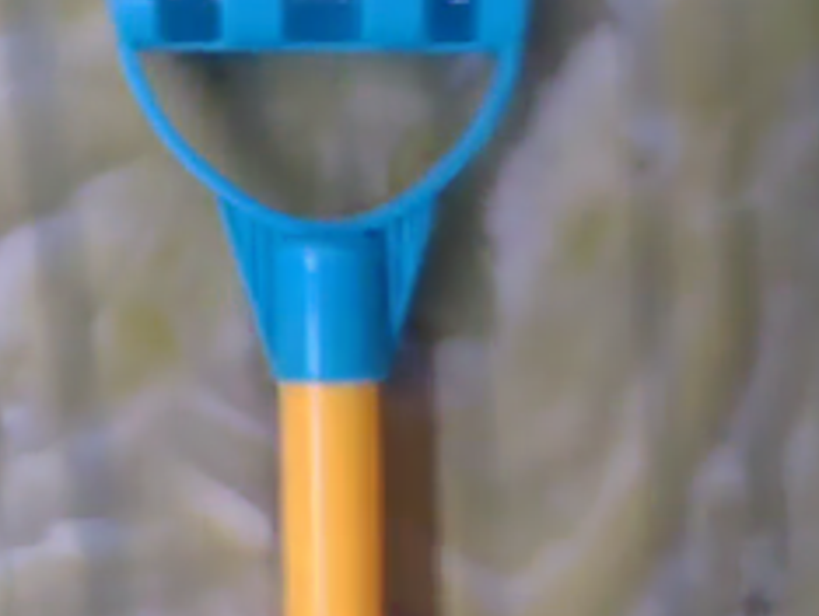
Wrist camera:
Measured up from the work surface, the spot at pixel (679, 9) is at 0 millimeters.
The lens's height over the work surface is 347 millimeters.
